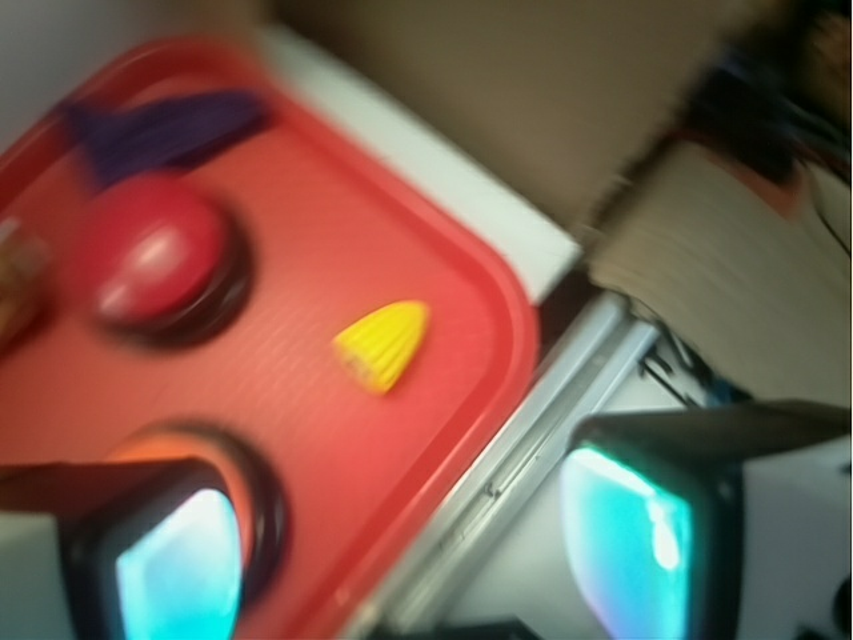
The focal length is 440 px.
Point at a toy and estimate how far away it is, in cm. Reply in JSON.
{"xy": [384, 344], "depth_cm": 18.9}
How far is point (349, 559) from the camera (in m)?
0.182
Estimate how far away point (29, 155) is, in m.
0.235
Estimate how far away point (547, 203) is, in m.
0.241
